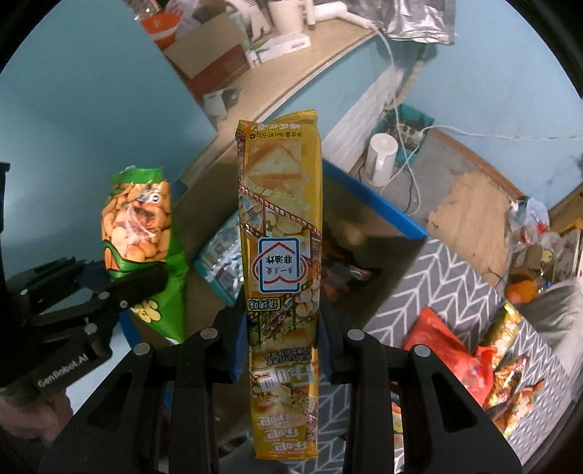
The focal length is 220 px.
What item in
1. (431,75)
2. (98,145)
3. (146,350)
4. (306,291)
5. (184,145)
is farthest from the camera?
(431,75)

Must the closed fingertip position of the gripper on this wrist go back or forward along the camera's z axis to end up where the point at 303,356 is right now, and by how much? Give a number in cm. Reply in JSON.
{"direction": "back", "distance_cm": 3.8}

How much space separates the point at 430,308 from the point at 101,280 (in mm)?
341

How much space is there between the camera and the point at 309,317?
0.09 metres

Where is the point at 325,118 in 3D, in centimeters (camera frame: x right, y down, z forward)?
(12.9, -35.5, 59.5)

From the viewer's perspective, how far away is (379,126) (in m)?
0.98

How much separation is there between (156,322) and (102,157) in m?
0.25

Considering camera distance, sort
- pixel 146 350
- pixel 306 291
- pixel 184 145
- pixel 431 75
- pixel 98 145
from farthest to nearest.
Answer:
pixel 431 75, pixel 184 145, pixel 98 145, pixel 306 291, pixel 146 350

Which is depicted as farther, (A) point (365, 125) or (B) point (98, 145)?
(A) point (365, 125)

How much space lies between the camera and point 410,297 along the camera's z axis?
243 millimetres

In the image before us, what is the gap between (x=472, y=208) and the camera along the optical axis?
2.779 feet

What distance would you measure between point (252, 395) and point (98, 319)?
0.09m

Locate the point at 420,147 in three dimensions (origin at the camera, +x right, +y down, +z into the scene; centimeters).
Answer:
(71.7, -46.6, 93.1)

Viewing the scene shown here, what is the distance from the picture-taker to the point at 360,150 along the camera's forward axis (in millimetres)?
1006

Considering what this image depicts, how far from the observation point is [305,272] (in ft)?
0.30

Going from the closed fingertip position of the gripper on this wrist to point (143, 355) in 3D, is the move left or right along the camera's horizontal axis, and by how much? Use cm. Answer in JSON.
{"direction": "left", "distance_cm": 5.0}

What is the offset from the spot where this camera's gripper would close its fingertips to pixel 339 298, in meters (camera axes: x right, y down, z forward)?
(0.055, 0.022, 0.078)

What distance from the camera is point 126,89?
0.19 meters

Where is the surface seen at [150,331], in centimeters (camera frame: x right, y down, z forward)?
(-17.5, 12.5, 24.3)

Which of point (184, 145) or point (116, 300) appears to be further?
point (184, 145)

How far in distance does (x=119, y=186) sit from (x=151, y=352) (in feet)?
0.39

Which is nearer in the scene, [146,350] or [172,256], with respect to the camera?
[146,350]

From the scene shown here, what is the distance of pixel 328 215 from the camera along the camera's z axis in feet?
0.97

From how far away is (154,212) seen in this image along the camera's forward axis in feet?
0.35

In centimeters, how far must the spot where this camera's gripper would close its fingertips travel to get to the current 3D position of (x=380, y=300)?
8.4

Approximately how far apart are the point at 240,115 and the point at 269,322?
37.9 centimetres

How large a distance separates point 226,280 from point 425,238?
0.792 feet
